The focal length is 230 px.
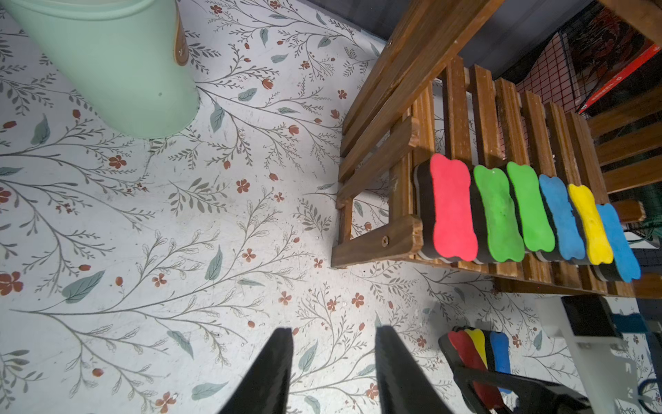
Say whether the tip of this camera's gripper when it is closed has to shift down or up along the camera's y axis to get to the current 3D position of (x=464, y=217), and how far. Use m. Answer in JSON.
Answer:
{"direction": "up", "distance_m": 0.043}

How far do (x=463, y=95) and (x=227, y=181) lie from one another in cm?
27.1

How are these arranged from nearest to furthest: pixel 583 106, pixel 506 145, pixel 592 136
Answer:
pixel 506 145
pixel 592 136
pixel 583 106

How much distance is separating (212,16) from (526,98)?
1.395 feet

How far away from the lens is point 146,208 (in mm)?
246

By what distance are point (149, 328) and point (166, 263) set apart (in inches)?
2.28

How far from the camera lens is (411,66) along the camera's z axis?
187mm

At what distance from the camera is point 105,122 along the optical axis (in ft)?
0.83

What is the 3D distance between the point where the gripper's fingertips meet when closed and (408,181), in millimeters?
122

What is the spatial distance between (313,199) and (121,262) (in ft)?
0.69

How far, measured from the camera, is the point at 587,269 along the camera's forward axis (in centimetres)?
21.3

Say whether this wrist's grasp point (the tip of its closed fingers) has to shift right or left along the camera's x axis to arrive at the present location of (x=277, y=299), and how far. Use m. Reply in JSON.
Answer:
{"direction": "left", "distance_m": 0.061}

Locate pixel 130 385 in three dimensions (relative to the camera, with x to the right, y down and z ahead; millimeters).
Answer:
(-180, 150, 207)

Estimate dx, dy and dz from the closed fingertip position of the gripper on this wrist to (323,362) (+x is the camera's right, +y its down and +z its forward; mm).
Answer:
(-8, 116, 168)

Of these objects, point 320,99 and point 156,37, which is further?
point 320,99

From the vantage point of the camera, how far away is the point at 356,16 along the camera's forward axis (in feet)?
1.47

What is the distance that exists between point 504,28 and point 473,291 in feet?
1.46

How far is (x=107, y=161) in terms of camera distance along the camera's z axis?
0.804ft

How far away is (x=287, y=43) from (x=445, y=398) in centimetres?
52.2

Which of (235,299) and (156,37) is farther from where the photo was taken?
(235,299)

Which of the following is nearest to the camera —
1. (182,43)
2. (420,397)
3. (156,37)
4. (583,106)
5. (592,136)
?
(420,397)

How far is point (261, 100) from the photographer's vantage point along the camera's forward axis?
324mm

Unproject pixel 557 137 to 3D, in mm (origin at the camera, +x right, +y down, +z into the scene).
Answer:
(263, -76, 268)

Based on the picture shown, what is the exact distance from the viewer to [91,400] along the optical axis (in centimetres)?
19.7

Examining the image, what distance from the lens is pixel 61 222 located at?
221mm

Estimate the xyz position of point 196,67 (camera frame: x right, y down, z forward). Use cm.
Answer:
(-17.7, -17.2, 30.5)
